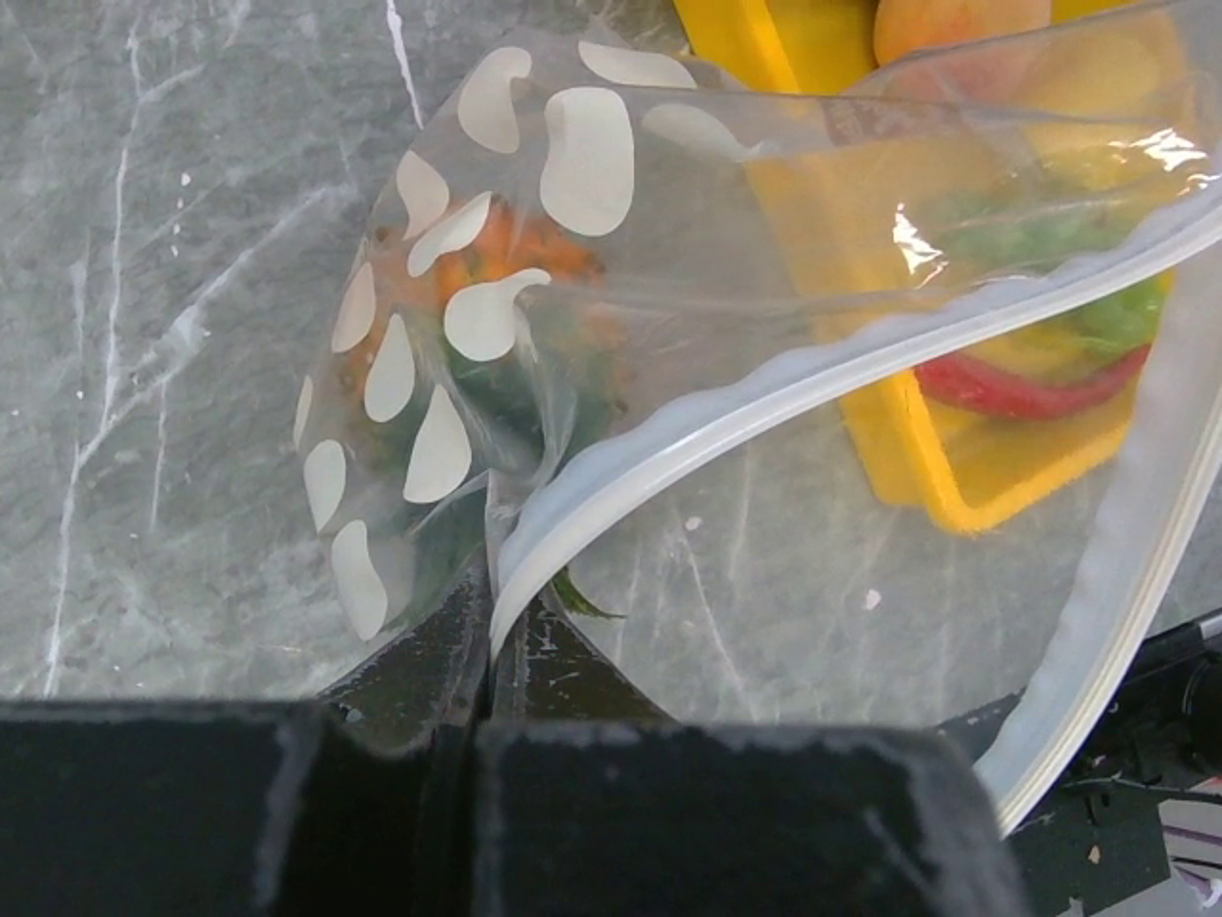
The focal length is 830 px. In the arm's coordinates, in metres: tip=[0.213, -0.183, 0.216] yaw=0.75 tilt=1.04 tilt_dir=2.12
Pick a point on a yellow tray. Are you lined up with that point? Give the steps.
Yellow tray: pixel (970, 467)
Spot straight below the gripper: (367, 561)
Offset right in the image ≈ 0.274 m
Offset up in the image ≈ 0.047 m
Image right, in the arm's axes = (cos(yaw), sin(yaw)) = (cos(0.75), sin(0.75)) = (0.732, 0.682)
Image up, in the arm's axes = (-sin(yaw), cos(yaw)) = (-0.682, 0.732)
Move = offset right · image right + offset up · image up = 0.274 · (0.732, 0.682) + 0.047 · (-0.682, 0.732) = (0.169, 0.221) m
Target = tip + move = (0.213, -0.183) + (0.169, 0.221) = (0.382, 0.038) m
Distance to move = √(0.169² + 0.221²) = 0.278 m
Lined up (within 0.02 m)? 0.278 ≥ 0.02, so no
